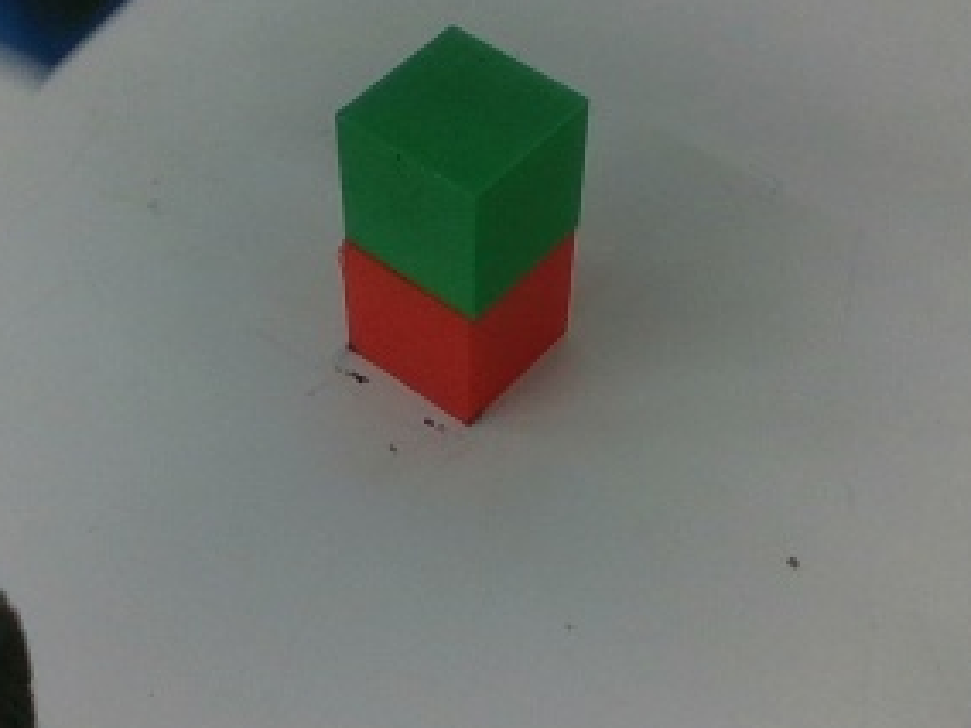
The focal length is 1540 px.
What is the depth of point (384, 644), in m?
0.422
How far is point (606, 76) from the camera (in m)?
0.583
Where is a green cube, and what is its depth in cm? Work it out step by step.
Pixel: (463, 135)
Edge pixels: (357, 99), (567, 234)
Span in pixels = sqrt((567 - 357)^2 + (234 - 99)^2) = 250 px
Actual span ≈ 7.2 cm
Depth = focal length * actual span / span in pixels = 1540 * 7.2 / 250 = 44.4 cm
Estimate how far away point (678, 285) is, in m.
0.511
